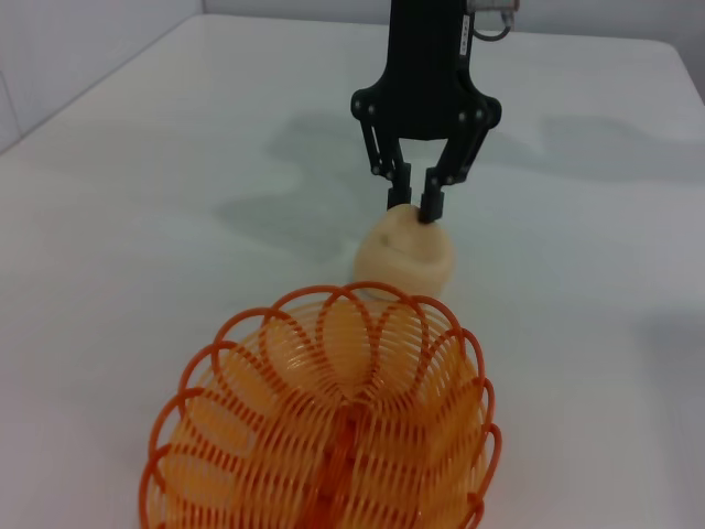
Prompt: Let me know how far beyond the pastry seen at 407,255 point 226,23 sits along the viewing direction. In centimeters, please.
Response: 45.1 cm

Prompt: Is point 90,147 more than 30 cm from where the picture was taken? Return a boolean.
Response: true

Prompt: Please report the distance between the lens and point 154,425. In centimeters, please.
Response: 34.9 cm

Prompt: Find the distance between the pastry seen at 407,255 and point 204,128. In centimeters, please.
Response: 29.6 cm

